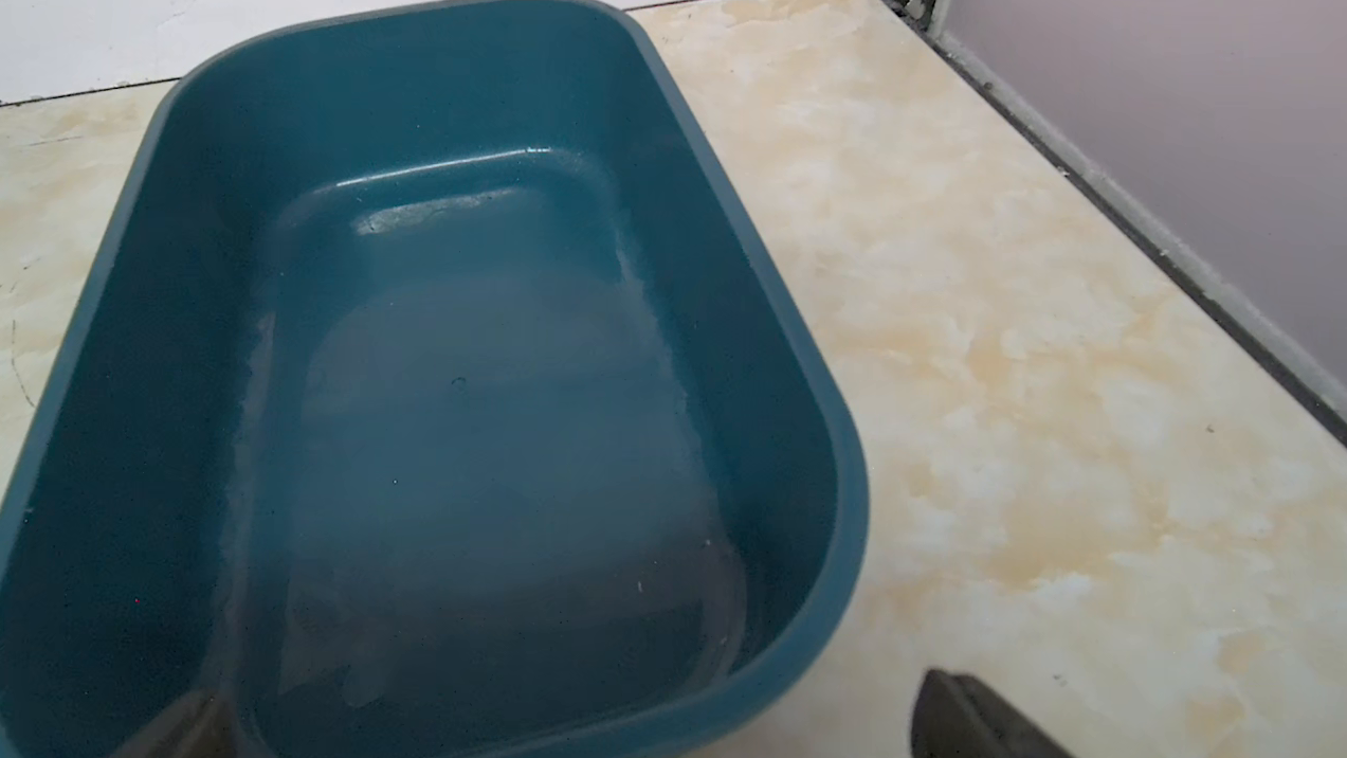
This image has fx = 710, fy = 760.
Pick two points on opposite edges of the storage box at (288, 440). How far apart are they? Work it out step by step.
True span ≈ 16.2 cm
Edge pixels: (4, 501), (807, 330)
Span in the image = √((807 - 4)² + (501 - 330)²) = 821 px
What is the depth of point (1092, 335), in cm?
23.1
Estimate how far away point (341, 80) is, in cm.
26.7
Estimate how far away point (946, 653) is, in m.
0.17
